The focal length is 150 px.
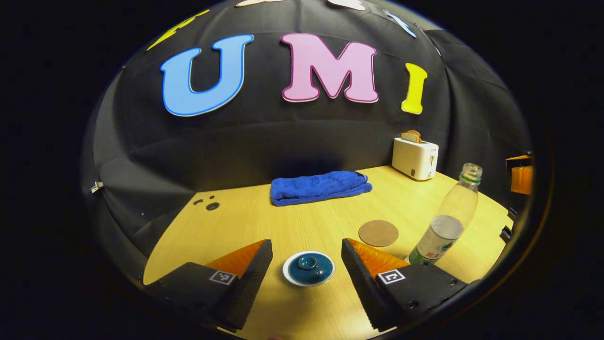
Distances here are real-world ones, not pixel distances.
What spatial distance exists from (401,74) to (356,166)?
52.0cm

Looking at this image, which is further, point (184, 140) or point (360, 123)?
point (360, 123)

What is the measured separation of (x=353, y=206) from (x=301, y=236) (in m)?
0.182

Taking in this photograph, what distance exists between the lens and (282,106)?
1.379 feet

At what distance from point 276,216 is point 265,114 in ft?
1.142

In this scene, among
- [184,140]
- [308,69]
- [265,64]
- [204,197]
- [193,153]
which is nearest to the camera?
[265,64]

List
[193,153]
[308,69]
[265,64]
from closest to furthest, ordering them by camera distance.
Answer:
[265,64], [308,69], [193,153]

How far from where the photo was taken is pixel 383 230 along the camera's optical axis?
28.5 centimetres

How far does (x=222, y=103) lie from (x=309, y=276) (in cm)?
50.8

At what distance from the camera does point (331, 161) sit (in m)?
0.577

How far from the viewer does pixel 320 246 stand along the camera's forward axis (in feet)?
0.913

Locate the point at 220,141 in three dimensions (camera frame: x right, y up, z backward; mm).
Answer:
(-272, 115, -437)

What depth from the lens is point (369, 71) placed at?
36.8 cm

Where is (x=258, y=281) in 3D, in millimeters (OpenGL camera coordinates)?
(-35, -101, -86)

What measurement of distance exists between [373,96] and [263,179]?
547mm

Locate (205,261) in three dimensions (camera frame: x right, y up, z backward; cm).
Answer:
(-21.8, -22.8, -22.6)

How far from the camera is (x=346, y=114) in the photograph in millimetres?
471

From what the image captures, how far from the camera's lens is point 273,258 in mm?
256

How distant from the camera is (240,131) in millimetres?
436

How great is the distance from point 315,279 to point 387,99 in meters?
0.651

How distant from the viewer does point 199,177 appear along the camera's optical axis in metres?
0.498

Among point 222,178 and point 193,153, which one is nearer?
point 193,153

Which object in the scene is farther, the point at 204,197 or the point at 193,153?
the point at 204,197
